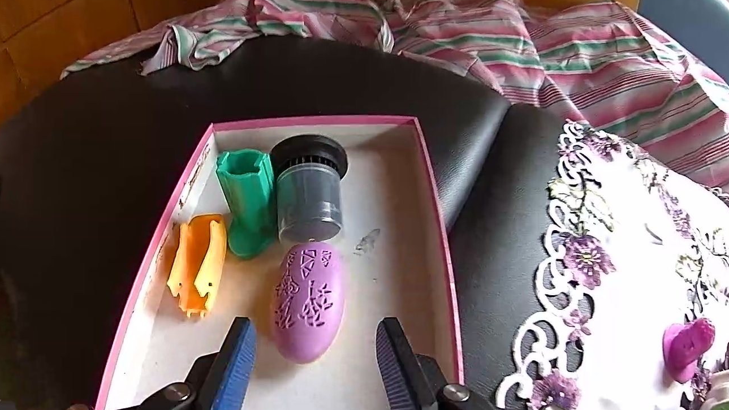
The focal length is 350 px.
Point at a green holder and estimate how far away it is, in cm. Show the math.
Pixel: (242, 171)
Edges: (240, 150), (258, 255)
Span in pixels = √((258 − 240)² + (255 − 150)²) = 107 px
Real span ≈ 7.3 cm
Distance from the camera = focal length × real span / span in pixels = 350 × 7.3 / 107 = 23.9 cm
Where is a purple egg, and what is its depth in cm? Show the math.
Pixel: (309, 296)
Edges: (272, 302), (343, 302)
Span in pixels = 343 − 272 = 71 px
Real span ≈ 4.0 cm
Distance from the camera = focal length × real span / span in pixels = 350 × 4.0 / 71 = 19.7 cm
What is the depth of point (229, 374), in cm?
8.7
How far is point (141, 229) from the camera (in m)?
0.277
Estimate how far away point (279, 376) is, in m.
0.187
